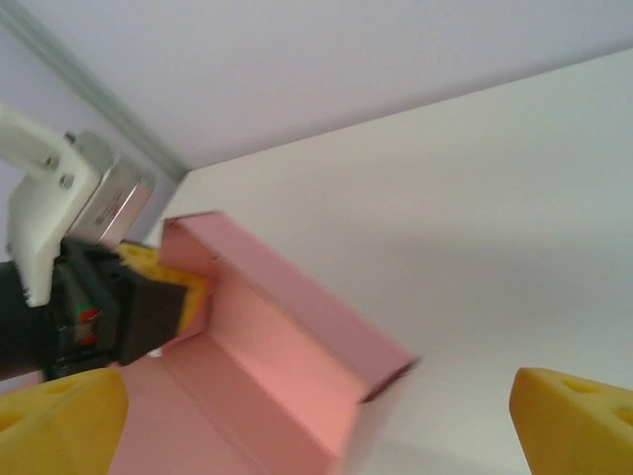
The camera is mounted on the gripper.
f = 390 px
**Figure out the depth difference between the spot at pixel column 255, row 344 and the closer spot at pixel column 64, row 161
In centimeters, please.**
Around 9.3 centimetres

**What's the distance to the spot at pixel column 430, row 58 from the camera position? In centimeters, please.**
Around 50.5 centimetres

**Find the distance between the spot at pixel column 303, row 38 and the camera. In centimeters, please.**
Around 54.0 centimetres

**I'm wondering how far the spot at pixel column 64, row 161 is from the spot at pixel column 255, row 344. In centimeters, please.**
Around 16.2 centimetres

**What depth would a depth sensor at the camera report for the spot at pixel column 481, row 322? In centimeters, please.**
Around 32.0 centimetres

